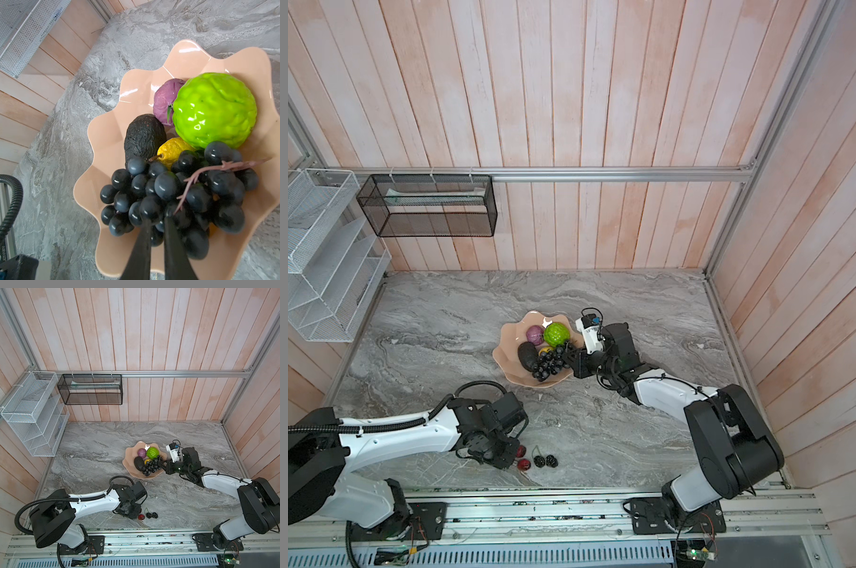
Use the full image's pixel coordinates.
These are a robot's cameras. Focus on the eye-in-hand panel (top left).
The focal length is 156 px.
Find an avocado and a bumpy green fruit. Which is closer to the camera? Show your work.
Avocado: at (144, 136), depth ≈ 19.3 cm
Bumpy green fruit: at (214, 108), depth ≈ 12.4 cm
Depths: 12.4 < 19.3
Answer: bumpy green fruit
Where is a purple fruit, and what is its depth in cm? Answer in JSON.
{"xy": [163, 101], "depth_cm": 18.8}
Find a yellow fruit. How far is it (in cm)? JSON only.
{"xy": [173, 148], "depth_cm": 16.3}
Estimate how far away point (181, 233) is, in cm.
10.2
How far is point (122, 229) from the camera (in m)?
0.142
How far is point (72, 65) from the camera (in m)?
0.636
